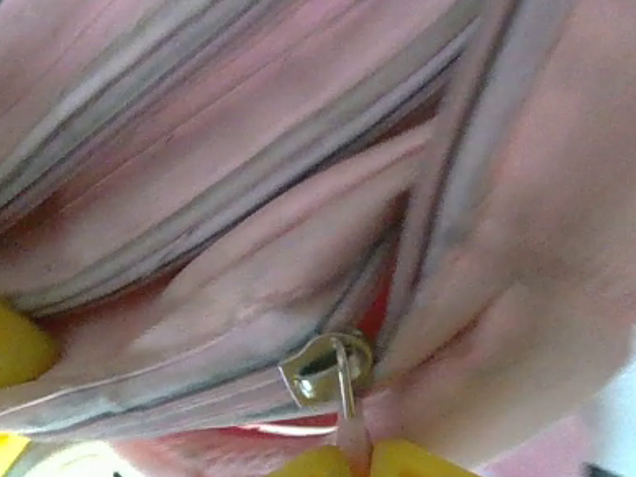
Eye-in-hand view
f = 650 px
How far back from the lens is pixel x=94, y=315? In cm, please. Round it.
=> 15
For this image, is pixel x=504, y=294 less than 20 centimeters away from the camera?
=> Yes
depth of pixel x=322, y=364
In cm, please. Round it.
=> 10
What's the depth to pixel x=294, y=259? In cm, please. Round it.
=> 11
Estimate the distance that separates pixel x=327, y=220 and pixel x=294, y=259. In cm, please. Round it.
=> 1
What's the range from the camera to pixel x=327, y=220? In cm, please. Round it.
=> 11
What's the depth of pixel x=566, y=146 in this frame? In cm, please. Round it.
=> 10
